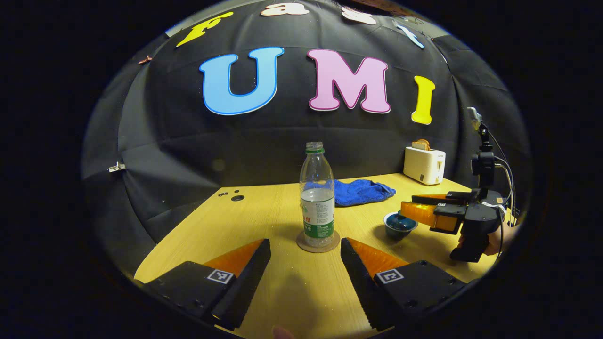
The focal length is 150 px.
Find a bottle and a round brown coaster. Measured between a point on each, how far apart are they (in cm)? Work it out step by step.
Bottle: at (317, 182), depth ≈ 22.8 cm
Round brown coaster: at (300, 240), depth ≈ 29.1 cm
Difference in the image plane ≈ 14.7 cm
Depth difference = 29.1 − 22.8 = 6.3 cm
Total distance = √(difference in the image plane² + depth difference²) = √(14.7² + 6.3²) = 16.0 cm
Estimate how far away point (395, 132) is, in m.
0.592
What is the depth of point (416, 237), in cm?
24.5
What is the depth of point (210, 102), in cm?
42.9
